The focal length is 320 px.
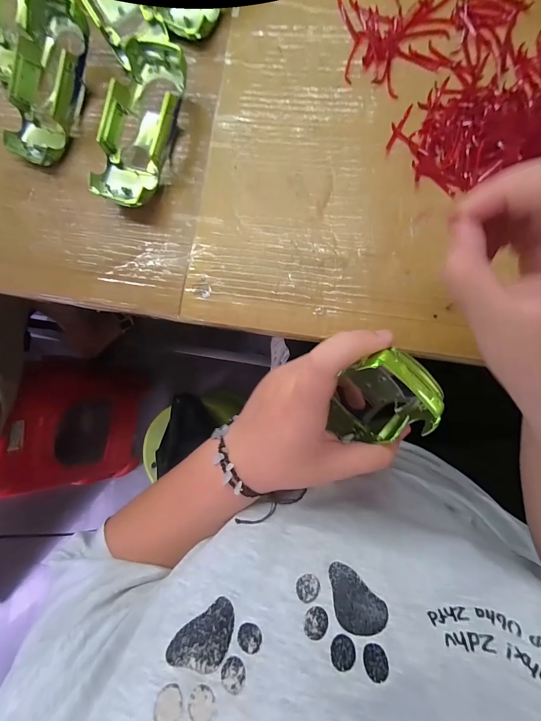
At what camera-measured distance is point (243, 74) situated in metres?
0.29

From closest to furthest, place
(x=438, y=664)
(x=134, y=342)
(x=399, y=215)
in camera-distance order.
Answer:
(x=438, y=664) < (x=399, y=215) < (x=134, y=342)

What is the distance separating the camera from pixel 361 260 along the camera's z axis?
26.5 cm

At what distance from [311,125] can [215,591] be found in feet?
1.19

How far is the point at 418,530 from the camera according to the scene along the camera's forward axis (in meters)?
0.26

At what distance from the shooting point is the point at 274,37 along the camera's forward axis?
29.0cm

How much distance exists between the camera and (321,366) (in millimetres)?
173

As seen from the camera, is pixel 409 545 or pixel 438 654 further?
pixel 409 545

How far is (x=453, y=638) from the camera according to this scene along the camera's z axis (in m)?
0.20

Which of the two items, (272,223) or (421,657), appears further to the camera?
(272,223)

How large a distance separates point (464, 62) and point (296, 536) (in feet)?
1.31

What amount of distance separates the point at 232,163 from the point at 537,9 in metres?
0.28

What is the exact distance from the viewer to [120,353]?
0.93 m

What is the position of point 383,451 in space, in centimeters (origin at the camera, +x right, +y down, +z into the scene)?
(7.4, 6.0, 21.3)

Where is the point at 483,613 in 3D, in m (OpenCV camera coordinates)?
(0.136, 0.162, 0.207)

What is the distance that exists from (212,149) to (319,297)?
0.548 ft

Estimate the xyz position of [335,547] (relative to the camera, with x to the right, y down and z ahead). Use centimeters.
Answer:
(4.7, 13.5, 23.3)

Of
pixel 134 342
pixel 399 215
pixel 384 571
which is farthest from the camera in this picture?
pixel 134 342

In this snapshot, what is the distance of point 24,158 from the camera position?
0.30 m

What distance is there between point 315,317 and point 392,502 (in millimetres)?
176

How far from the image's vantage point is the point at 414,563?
0.23 m

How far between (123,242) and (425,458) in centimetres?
39.0

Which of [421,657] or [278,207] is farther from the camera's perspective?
[278,207]
